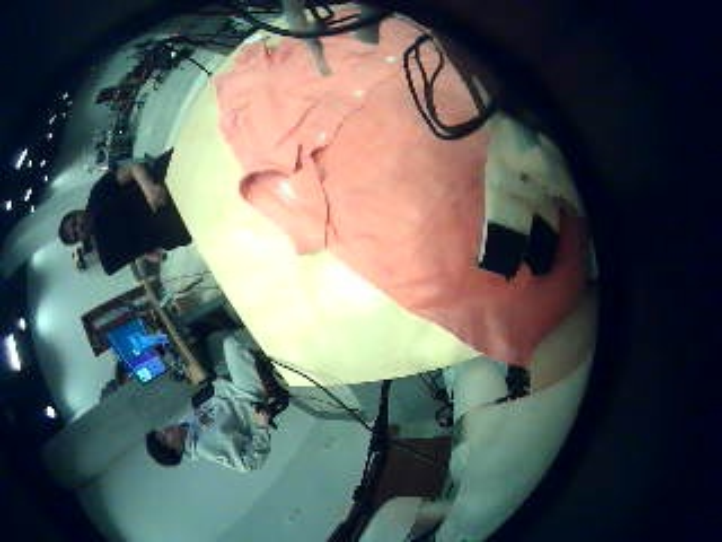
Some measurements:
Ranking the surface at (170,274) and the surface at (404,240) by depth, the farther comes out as the surface at (170,274).
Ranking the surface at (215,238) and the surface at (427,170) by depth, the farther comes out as the surface at (215,238).
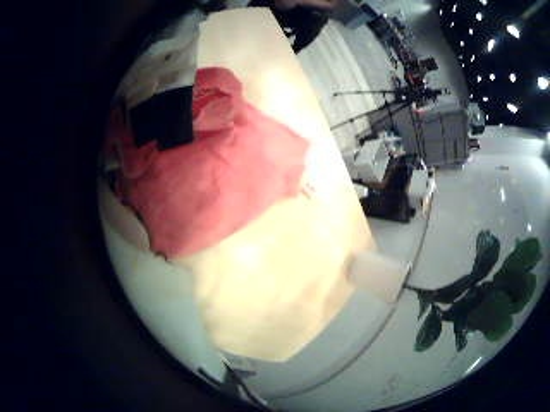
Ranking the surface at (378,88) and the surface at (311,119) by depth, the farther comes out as the surface at (378,88).
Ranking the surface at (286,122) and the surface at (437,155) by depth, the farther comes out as the surface at (437,155).
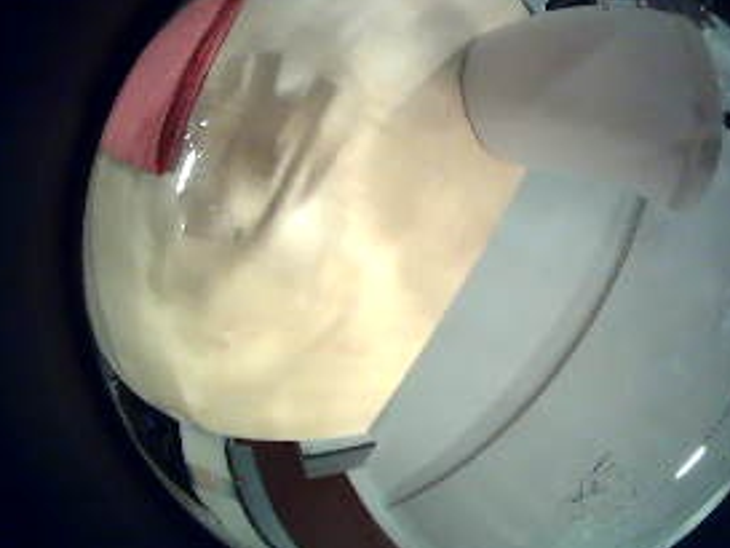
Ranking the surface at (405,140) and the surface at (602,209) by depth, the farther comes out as the surface at (602,209).
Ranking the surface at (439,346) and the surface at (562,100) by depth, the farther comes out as the surface at (439,346).
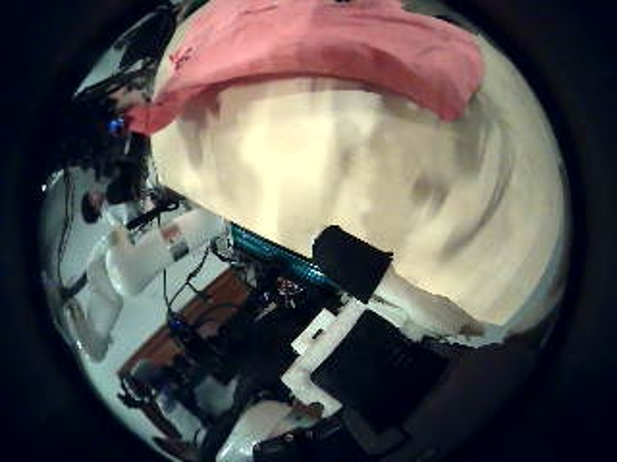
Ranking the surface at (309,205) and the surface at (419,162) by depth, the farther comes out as the surface at (309,205).
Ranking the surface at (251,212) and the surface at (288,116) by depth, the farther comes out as the surface at (251,212).
